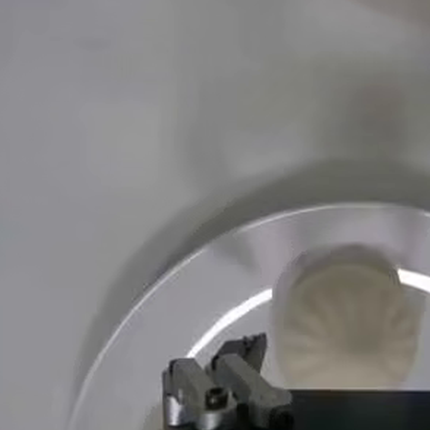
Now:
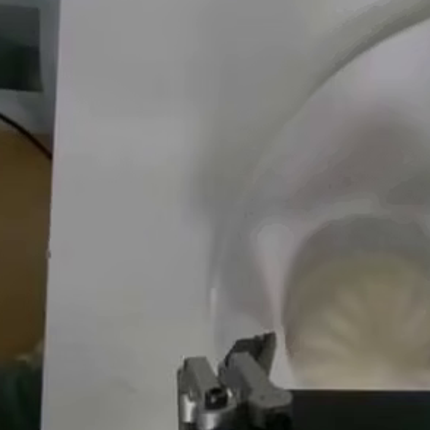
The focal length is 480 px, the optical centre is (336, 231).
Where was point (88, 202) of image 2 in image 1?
out of view
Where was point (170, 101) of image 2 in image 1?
[26, 284]
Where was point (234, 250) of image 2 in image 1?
[82, 425]
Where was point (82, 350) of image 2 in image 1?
out of view
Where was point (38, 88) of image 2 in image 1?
out of view
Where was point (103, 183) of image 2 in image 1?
out of view
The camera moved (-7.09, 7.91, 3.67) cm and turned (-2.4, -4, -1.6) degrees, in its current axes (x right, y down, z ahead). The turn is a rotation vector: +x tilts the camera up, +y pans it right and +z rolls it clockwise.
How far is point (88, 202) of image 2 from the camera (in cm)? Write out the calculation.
In image 1: out of view, so can't triangulate
Depth by eye ≈ 24.4 cm
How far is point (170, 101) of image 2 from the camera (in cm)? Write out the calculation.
In image 1: (26, 284)
Lens distortion: small
Without the rotation = (26, 284) rotated by (2.4, 4, 1.6) degrees = (71, 254)
Parallax in y = 254 - 101 = 153 px
Pixels from centre = 254 - 231 = 23 px
Depth = (focal length × move down - pixels from centre × move ahead) / parallax = (480 × 7.91 - 23 × 3.67) / 153 = (3796.8 - 84.41) / 153 = 3712.39 / 153 = 24.3 cm
